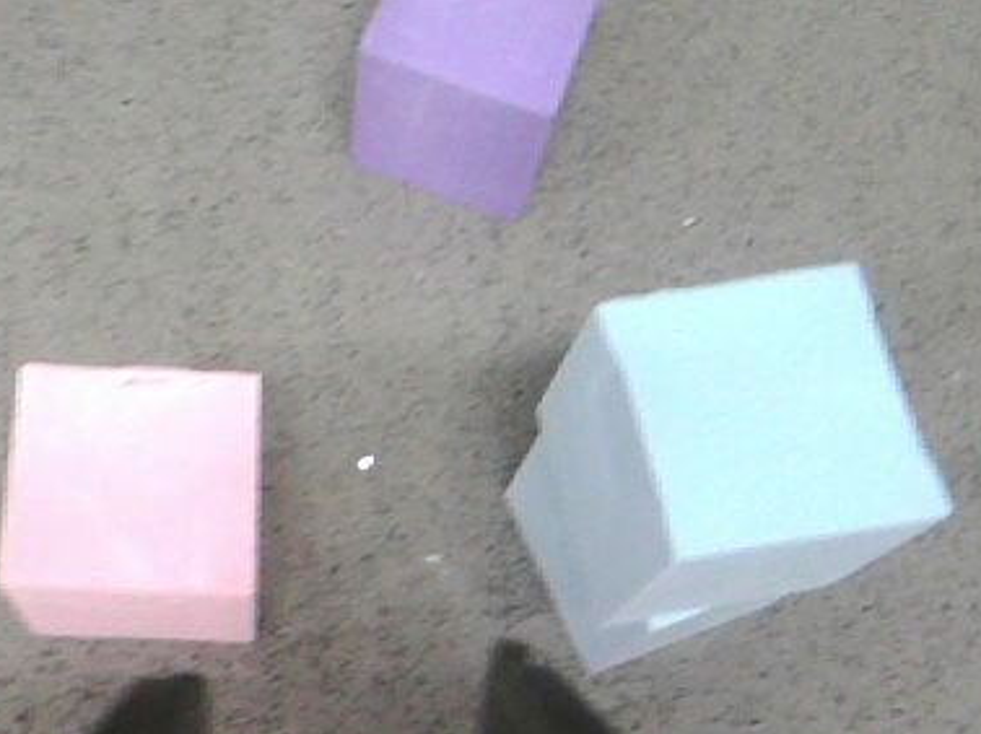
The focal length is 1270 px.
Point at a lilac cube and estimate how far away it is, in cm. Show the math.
Position in the image: (476, 35)
Edge pixels: (371, 25), (565, 91)
Span in the image = √((565 - 371)² + (91 - 25)²) = 205 px
Actual span ≈ 5.9 cm
Distance = focal length · actual span / span in the image = 1270 · 5.9 / 205 = 36.6 cm
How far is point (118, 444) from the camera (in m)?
0.321
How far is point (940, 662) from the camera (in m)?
0.376
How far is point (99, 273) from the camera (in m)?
0.404
